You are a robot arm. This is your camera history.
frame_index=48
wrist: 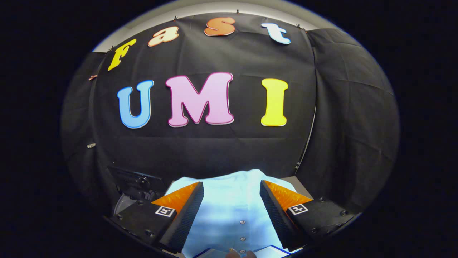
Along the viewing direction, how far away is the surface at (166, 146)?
60.7cm.
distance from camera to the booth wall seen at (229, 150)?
64.8cm.
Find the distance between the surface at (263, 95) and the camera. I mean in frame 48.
57.4cm.
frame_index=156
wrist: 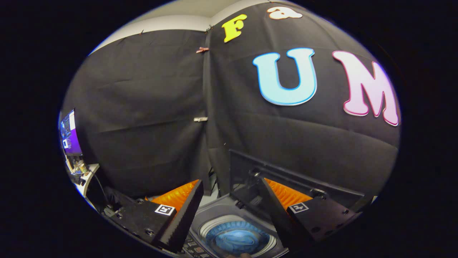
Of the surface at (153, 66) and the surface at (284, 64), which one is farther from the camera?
The surface at (153, 66).
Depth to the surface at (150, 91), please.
63.7cm.
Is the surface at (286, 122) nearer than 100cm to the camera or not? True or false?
True.
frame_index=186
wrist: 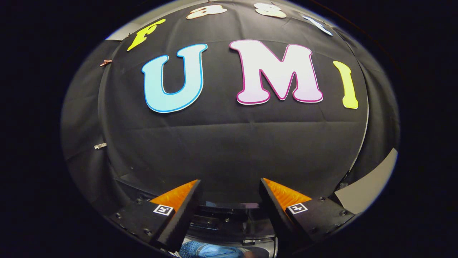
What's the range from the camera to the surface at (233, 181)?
48.1cm.
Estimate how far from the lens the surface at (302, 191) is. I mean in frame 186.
48.2cm.
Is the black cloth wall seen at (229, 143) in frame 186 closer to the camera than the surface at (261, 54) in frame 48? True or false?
True.
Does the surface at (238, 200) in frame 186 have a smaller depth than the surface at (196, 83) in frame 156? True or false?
True.
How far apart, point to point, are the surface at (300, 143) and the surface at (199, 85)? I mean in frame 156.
85.6cm.
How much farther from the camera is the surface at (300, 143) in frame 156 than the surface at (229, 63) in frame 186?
13.2cm.
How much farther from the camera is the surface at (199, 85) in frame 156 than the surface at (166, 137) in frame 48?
27.3cm.
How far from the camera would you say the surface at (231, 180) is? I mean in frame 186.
48.1cm.
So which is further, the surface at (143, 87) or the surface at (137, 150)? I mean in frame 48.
The surface at (137, 150).
